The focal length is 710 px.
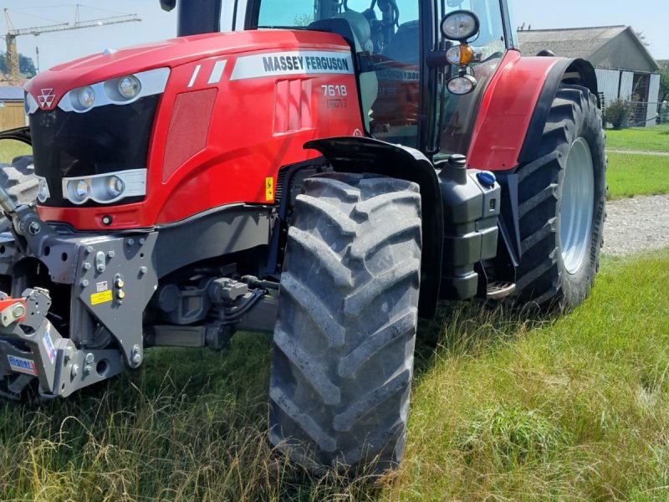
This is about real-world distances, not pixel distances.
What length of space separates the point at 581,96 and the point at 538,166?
3.00ft

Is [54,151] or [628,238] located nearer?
[54,151]

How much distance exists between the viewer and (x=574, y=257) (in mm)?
5105

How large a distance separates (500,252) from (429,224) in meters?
1.01

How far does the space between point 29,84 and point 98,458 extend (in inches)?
61.9

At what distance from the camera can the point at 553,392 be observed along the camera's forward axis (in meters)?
3.35

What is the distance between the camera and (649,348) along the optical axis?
3.97 meters

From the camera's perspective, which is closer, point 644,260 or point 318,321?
point 318,321

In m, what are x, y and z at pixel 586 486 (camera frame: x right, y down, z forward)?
(0.97, 0.91, 2.72)

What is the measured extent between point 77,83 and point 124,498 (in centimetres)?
158

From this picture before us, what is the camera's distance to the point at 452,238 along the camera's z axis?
3336 mm

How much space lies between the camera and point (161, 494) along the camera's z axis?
2627 mm

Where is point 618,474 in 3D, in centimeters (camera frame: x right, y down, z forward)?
(110, 87, 274)

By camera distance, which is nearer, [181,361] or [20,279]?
[20,279]

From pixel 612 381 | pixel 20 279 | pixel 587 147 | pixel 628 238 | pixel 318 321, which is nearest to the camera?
pixel 318 321

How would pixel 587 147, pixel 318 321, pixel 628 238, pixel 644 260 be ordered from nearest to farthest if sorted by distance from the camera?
pixel 318 321 < pixel 587 147 < pixel 644 260 < pixel 628 238

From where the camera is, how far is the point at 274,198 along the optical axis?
11.2ft

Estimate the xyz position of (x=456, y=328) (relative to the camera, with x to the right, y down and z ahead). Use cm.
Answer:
(74, 47, 430)

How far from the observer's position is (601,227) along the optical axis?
5.29 meters

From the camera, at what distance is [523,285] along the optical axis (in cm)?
425

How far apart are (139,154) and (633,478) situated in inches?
91.4

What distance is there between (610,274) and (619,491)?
11.3 feet

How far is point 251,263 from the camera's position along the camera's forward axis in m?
3.51
